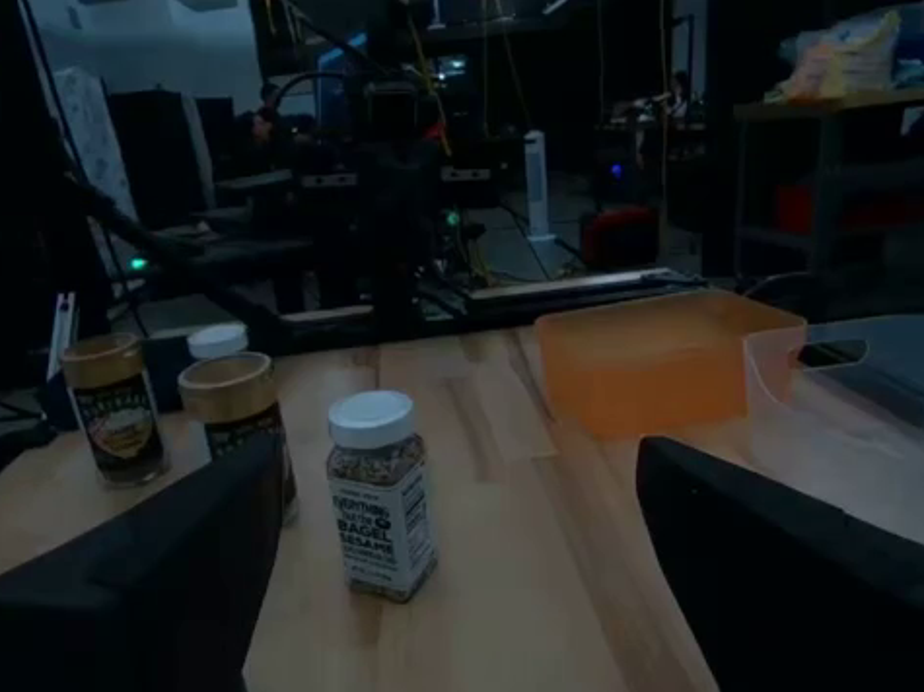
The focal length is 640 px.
<question>Which way must you shift to be aligned with the white-lidded jar seen at [378, 484]: left or right?</question>
<answer>Left.</answer>
<question>my fingertips and the round white lid seen at [370, 416]: how far apart, in cm?</question>
<answer>21.6 centimetres.</answer>
<question>How far does the hand have to reach forward to get level with the white-lidded jar seen at [378, 484], in cm?</question>
<answer>18.1 centimetres.</answer>
